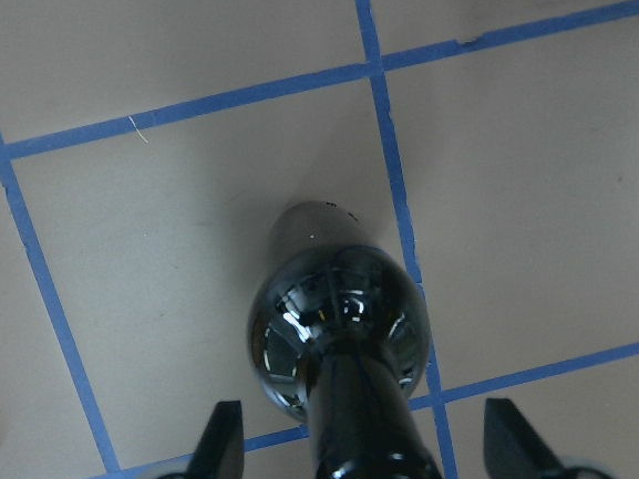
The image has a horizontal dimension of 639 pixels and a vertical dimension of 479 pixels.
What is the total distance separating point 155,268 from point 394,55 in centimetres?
20.8

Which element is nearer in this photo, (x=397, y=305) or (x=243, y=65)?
(x=397, y=305)

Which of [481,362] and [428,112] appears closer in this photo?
[428,112]

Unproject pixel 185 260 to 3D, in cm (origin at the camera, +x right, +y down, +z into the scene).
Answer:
(-8.9, 1.4, 34.3)

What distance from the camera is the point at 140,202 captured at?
0.333m

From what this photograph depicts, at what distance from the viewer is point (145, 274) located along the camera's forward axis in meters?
0.343

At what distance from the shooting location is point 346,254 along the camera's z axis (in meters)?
0.205

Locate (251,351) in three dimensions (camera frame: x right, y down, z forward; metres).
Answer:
(-0.026, 0.044, 0.202)

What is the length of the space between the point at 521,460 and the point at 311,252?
11.3 centimetres

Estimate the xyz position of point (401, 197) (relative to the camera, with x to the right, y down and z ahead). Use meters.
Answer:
(0.055, -0.028, 0.343)

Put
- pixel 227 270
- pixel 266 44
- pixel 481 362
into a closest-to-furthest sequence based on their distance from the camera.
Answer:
1. pixel 266 44
2. pixel 227 270
3. pixel 481 362

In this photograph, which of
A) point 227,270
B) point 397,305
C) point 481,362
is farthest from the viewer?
point 481,362

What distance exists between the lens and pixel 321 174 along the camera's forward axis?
33.6 centimetres

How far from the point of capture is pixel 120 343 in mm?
353

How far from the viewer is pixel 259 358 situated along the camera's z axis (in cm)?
19.7

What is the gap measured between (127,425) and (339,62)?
28.9 centimetres

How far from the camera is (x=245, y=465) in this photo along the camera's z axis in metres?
0.380

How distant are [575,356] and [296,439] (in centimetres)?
21.5

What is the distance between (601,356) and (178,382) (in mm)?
309

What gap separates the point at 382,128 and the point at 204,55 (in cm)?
12.0

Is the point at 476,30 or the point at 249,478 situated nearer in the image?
the point at 476,30

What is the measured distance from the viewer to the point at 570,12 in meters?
0.324

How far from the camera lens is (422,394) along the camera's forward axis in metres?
0.376
